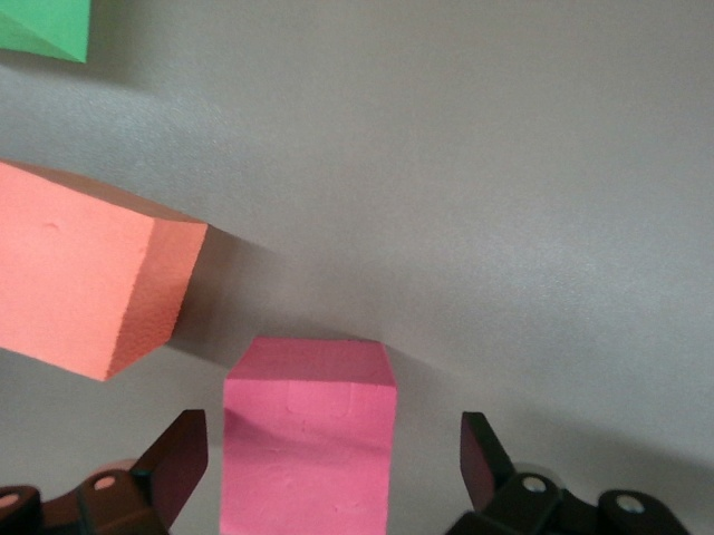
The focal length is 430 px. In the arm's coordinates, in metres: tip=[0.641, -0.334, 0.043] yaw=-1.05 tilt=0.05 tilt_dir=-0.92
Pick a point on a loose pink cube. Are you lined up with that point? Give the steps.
Loose pink cube: pixel (314, 385)
Going straight down, the gripper lands at: (333, 435)
Error right in the image ~ -0.006 m
Error up in the image ~ 0.024 m
Image right, in the arm's axes = (cos(yaw), sin(yaw)) = (cos(-1.05), sin(-1.05)) = (0.498, -0.867)
Image up, in the arm's axes = (-sin(yaw), cos(yaw)) = (0.867, 0.498)
Move = error right * image right + error up * image up = -0.006 * (0.498, -0.867) + 0.024 * (0.867, 0.498) = (0.018, 0.017) m
Goal = tip + move = (0.641, -0.334) + (0.018, 0.017) = (0.659, -0.317) m
Length of the move = sqrt(0.018**2 + 0.017**2) = 0.025 m
Lined up (within 0.02 m)? 0.025 >= 0.02, so no
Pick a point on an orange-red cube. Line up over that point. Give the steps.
Orange-red cube: pixel (78, 280)
Going straight down, the gripper lands at: (333, 435)
Error right in the image ~ -0.084 m
Error up in the image ~ 0.063 m
Image right, in the arm's axes = (cos(yaw), sin(yaw)) = (cos(-1.05), sin(-1.05)) = (0.498, -0.867)
Image up, in the arm's axes = (-sin(yaw), cos(yaw)) = (0.867, 0.498)
Move = error right * image right + error up * image up = -0.084 * (0.498, -0.867) + 0.063 * (0.867, 0.498) = (0.013, 0.104) m
Goal = tip + move = (0.641, -0.334) + (0.013, 0.104) = (0.654, -0.230) m
Length of the move = sqrt(0.013**2 + 0.104**2) = 0.105 m
Already lined up (within 0.02 m)? 0.105 >= 0.02, so no
